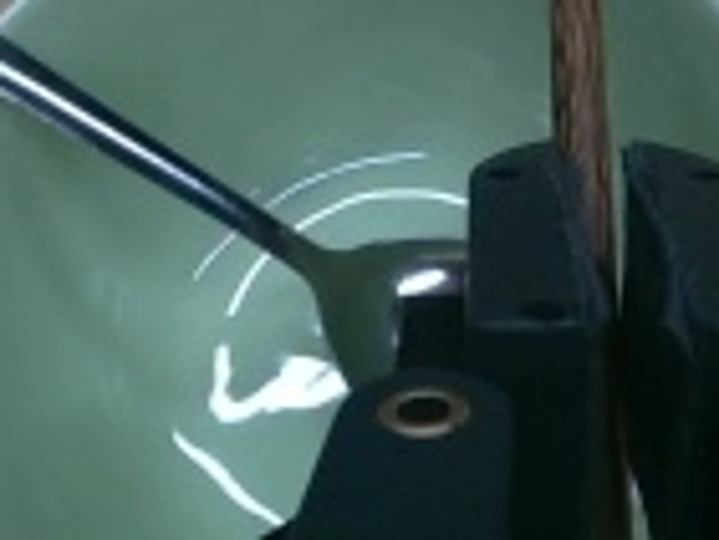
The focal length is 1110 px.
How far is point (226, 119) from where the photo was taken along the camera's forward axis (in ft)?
0.629

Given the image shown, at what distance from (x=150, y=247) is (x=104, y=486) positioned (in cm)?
4.1

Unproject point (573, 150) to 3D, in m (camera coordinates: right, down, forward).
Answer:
(0.019, -0.011, 0.098)

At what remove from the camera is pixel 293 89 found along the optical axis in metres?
0.192

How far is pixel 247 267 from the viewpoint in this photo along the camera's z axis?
203 millimetres

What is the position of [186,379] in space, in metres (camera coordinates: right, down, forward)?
(-0.029, 0.018, 0.197)

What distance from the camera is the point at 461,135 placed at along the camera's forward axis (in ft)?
0.651

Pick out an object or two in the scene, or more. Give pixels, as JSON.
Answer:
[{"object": "pale green bowl", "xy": [140, 196]}]

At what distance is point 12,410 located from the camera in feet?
0.533

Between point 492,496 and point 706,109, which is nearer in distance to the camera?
point 492,496

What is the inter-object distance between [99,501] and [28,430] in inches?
0.70

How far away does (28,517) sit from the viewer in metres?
0.155

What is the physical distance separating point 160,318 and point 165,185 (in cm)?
3.5

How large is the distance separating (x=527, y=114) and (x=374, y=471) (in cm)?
13.2

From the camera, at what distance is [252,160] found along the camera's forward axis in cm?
19.9

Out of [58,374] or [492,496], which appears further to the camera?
[58,374]

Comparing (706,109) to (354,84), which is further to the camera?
(354,84)

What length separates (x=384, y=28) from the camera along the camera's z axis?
7.30 inches
